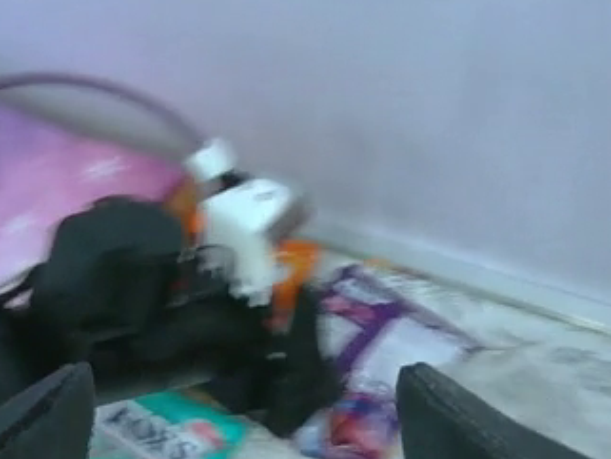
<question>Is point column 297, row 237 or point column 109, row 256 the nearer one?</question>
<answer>point column 109, row 256</answer>
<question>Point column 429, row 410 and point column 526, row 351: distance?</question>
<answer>514 mm</answer>
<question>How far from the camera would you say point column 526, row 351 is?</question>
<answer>613 mm</answer>
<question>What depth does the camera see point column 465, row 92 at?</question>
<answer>524 mm</answer>
